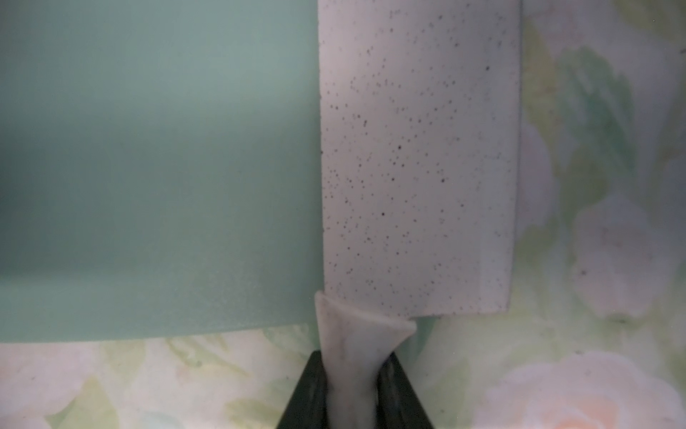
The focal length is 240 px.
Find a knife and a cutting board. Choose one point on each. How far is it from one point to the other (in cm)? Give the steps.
Knife: at (416, 155), depth ≈ 8.8 cm
Cutting board: at (148, 148), depth ≈ 8.9 cm
Difference in the image plane ≈ 9.9 cm
Depth difference = 8.9 - 8.8 = 0.1 cm
Distance = sqrt(difference in the image plane^2 + depth difference^2) = sqrt(9.9^2 + 0.1^2) = 9.9 cm
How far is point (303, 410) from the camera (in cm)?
6.5
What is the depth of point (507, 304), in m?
0.091
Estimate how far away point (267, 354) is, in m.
0.098
